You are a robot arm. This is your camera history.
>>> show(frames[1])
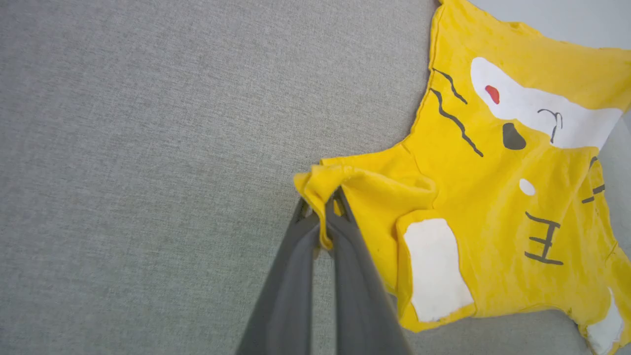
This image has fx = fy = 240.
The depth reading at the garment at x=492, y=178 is 21.8cm.
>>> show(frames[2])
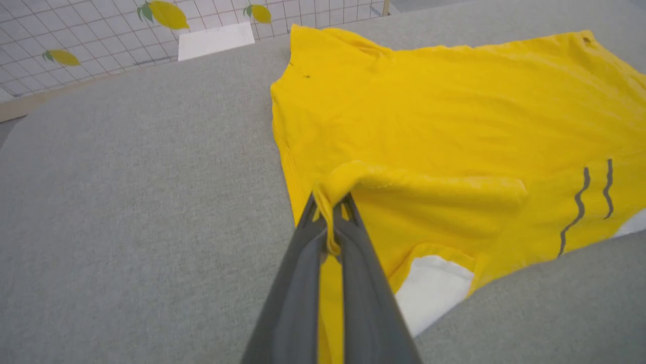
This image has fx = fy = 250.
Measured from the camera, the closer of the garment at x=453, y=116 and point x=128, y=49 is the garment at x=453, y=116.
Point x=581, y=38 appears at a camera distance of 30.2cm.
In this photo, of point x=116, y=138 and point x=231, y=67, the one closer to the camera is point x=116, y=138.
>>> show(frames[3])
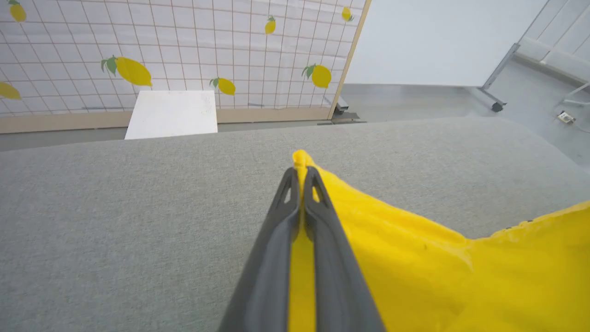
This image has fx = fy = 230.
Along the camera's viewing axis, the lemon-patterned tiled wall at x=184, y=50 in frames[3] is 63.3cm out.
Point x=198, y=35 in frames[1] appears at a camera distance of 16.3cm.
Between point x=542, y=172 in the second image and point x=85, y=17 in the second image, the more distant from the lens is point x=85, y=17 in the second image.
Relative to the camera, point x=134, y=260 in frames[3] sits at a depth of 17.1cm.
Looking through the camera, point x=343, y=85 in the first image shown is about 19.1cm away.
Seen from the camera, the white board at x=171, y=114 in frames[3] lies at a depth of 63.9cm.
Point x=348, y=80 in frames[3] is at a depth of 108.0cm.
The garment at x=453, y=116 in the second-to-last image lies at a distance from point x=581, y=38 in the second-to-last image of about 24.4cm.
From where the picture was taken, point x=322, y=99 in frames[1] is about 18.2cm away.
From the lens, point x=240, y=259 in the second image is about 19.5cm away.
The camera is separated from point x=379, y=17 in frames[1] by 23.2cm.
